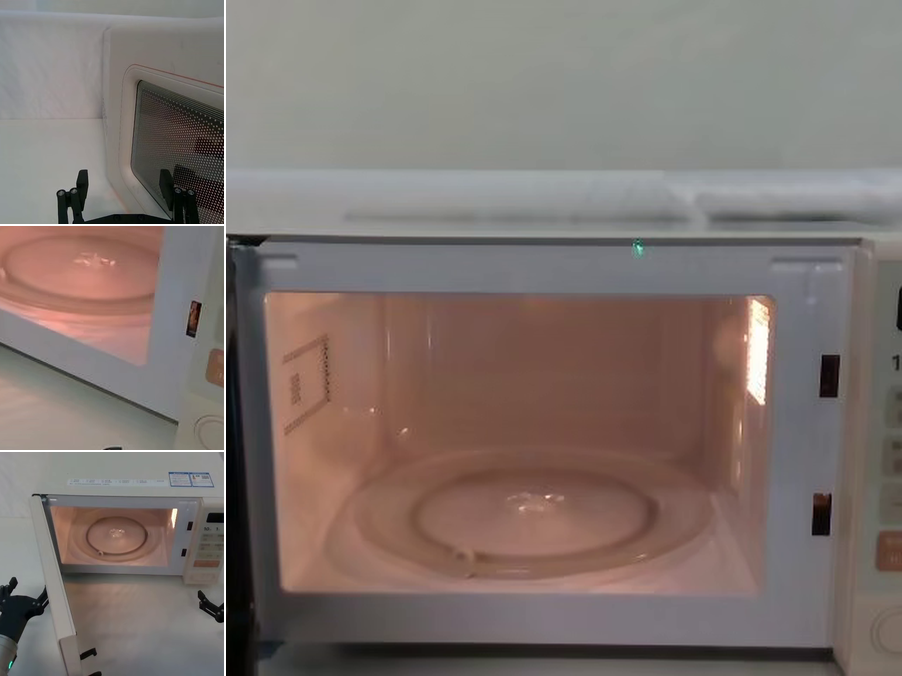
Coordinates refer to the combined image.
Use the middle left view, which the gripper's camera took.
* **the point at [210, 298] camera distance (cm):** 22.8
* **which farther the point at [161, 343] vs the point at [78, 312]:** point at [78, 312]
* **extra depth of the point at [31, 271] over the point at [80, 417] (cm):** 9.9
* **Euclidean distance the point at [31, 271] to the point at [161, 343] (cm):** 20.8
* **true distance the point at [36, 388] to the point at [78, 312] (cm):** 6.9
